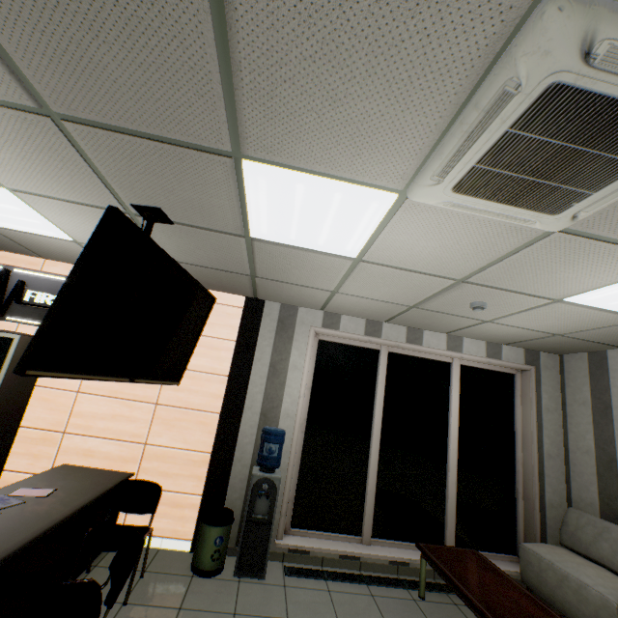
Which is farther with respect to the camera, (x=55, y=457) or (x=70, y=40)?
(x=55, y=457)

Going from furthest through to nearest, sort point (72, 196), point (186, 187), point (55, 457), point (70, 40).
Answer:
point (55, 457) → point (72, 196) → point (186, 187) → point (70, 40)

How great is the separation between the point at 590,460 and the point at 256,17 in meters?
6.08

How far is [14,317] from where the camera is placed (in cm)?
411

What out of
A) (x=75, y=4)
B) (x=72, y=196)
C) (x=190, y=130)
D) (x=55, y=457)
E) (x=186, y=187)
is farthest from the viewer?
(x=55, y=457)

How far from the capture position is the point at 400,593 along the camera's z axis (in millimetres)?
3611

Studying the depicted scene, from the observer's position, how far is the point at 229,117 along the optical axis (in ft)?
4.99

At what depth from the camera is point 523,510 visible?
454cm

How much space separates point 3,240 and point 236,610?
4.95 metres

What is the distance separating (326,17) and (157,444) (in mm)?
4525

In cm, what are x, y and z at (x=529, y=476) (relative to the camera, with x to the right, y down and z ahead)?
(326, 248, 457)

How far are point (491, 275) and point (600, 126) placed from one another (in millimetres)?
1613

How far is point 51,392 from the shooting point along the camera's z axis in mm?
4000

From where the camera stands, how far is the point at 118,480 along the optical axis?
3531mm

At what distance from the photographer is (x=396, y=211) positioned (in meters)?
2.04

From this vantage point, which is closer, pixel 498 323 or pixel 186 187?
pixel 186 187

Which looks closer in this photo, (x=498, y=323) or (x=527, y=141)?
(x=527, y=141)

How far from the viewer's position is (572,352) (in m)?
4.79

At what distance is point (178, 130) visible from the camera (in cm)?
164

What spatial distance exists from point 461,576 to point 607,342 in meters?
3.37

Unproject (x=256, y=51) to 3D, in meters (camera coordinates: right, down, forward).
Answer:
(-0.20, -0.99, 1.19)

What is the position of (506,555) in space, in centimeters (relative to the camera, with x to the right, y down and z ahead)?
(280, 349, 438)

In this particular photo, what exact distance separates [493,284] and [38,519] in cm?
432
